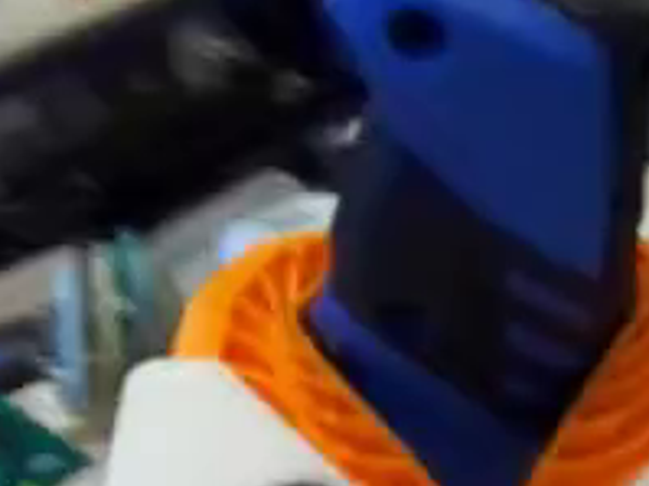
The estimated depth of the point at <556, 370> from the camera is 0.164 m.
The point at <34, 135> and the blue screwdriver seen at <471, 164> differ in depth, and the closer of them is the blue screwdriver seen at <471, 164>.
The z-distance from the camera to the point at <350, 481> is 0.147 m.
